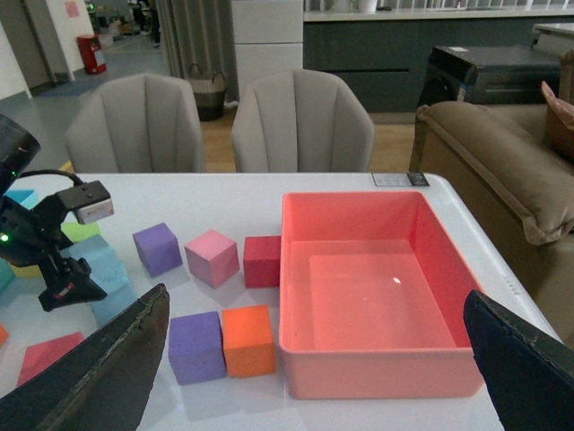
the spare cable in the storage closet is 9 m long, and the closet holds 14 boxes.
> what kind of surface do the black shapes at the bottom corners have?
they have a fine, ridged texture with thin lines running along them.
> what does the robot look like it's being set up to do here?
putting colored blocks into a bin
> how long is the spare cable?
9 m
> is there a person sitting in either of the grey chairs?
no, both grey chairs are empty.
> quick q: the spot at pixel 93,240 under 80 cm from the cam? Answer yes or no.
Yes
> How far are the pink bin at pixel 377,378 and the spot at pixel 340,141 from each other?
94.1 cm
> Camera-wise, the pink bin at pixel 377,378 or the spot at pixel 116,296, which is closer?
The pink bin at pixel 377,378
